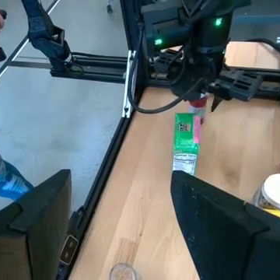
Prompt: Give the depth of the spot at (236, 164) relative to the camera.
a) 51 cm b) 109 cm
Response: a

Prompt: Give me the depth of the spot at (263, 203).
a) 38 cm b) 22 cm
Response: a

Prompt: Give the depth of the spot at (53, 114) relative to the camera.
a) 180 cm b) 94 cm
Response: a

